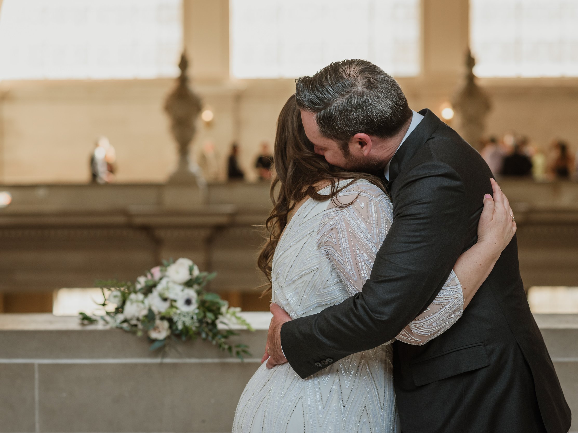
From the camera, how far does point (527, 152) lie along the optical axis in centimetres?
1574

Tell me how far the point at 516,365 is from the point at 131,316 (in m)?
2.13

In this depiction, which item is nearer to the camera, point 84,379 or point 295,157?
point 295,157

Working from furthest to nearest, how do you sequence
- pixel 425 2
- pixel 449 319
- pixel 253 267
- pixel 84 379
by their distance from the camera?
pixel 425 2, pixel 253 267, pixel 84 379, pixel 449 319

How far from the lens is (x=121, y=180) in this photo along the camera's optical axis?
21.2 metres

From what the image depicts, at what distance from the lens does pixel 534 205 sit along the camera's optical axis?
13163 mm

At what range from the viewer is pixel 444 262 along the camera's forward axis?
1.71m

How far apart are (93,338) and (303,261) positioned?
6.37 feet

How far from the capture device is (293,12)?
2197 cm

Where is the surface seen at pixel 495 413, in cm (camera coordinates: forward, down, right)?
(186, 56, 59)

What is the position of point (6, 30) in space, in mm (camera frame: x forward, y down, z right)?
(22334, -6478, -9799)

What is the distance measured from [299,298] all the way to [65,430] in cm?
214

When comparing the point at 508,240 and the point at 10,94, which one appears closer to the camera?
the point at 508,240

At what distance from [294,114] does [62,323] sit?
228 cm

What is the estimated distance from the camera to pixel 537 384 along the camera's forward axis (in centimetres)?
187

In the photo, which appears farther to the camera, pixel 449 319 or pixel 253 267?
pixel 253 267

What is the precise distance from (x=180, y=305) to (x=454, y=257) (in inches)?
75.0

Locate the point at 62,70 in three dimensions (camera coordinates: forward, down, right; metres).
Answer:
(22.27, -5.06, -7.82)

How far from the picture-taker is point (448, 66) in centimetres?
2041

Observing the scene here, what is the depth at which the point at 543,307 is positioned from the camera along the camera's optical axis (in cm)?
1934

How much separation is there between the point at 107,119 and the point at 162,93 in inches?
80.8

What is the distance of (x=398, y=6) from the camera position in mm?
21722

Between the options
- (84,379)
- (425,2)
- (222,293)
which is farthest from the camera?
(425,2)
